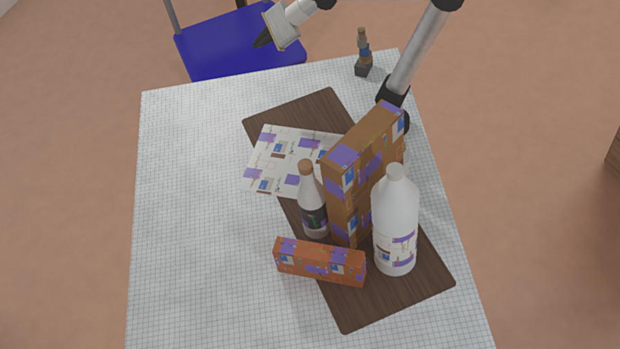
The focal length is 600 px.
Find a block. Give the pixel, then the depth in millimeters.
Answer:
(362, 68), 1575 millimeters

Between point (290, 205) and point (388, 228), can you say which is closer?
point (388, 228)

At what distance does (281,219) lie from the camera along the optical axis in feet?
4.454

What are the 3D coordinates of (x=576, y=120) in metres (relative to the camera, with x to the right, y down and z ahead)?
(1.109, -0.223, 2.478)

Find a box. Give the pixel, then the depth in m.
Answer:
[360,171], 1.115 m

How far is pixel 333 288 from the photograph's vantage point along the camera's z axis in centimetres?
124.0

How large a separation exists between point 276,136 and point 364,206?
15.28 inches

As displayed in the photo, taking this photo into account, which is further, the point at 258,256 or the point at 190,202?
the point at 190,202

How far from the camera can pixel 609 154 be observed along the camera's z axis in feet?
7.478

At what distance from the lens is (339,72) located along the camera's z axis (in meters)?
1.624

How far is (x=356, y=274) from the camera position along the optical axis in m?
1.191

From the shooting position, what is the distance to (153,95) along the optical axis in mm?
1653

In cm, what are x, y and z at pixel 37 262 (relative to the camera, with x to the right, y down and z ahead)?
(-108.2, 34.7, 236.1)

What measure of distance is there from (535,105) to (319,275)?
5.571ft

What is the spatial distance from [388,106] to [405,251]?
11.22 inches

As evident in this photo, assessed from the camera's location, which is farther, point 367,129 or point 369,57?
point 369,57

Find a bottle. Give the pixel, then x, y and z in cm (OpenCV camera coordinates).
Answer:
(311, 201), at (0.3, 5.5, 120.3)

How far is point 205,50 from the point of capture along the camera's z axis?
2.306m

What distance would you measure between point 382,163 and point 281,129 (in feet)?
1.371

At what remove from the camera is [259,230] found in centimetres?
134.6
